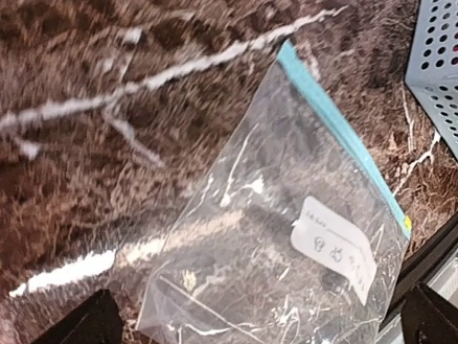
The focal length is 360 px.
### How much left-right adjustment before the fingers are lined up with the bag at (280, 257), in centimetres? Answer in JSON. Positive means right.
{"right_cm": 1.4}

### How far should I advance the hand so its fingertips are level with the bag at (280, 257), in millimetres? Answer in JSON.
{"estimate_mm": 100}

